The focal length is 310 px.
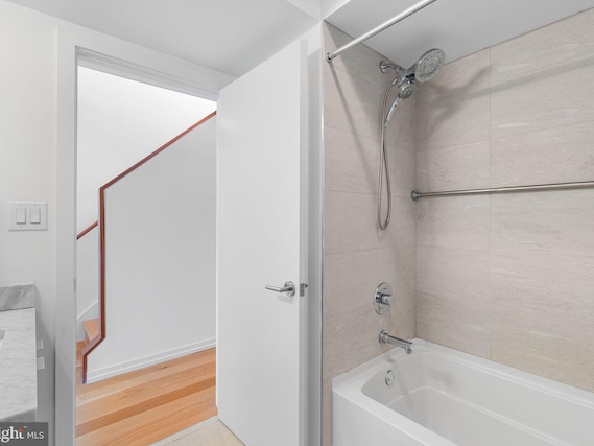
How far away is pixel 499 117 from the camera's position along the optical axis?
1.53m

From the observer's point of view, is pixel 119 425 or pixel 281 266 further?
pixel 119 425

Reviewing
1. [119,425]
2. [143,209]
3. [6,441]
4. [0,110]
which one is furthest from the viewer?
[143,209]

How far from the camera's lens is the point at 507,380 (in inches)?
56.4

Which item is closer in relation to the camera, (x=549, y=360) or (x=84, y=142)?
(x=549, y=360)

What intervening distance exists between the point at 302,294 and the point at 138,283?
1892 mm

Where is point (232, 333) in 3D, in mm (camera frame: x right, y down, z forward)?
(-365, 631, 1776)

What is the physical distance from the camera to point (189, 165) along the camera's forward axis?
2904 millimetres

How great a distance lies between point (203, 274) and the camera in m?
3.00

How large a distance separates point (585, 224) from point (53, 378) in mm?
2405

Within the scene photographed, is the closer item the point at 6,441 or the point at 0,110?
the point at 6,441

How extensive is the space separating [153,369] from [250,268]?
1.68 meters

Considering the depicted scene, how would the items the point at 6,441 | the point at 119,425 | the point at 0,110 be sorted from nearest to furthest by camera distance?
the point at 6,441, the point at 0,110, the point at 119,425

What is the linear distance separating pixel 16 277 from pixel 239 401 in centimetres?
120

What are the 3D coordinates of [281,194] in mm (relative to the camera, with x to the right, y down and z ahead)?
(-69, -128, 1413)

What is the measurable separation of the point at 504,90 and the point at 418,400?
5.50ft

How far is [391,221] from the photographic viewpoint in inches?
67.5

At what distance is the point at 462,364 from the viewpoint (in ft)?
5.23

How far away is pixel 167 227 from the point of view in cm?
281

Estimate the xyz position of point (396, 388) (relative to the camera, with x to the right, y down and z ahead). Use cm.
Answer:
(52, 86, 159)

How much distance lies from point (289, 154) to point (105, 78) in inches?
103

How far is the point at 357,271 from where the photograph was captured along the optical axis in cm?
152

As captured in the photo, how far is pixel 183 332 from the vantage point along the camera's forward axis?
287 centimetres
